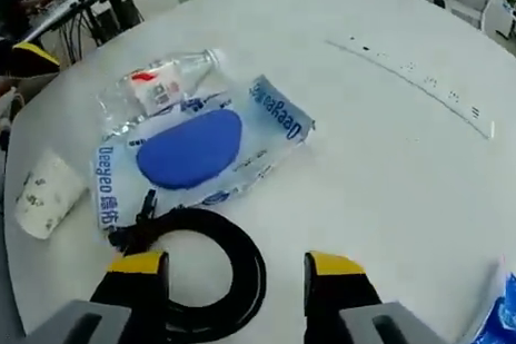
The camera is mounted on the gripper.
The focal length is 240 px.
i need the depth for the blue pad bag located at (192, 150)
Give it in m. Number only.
0.216
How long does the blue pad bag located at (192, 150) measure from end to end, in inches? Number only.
4.0
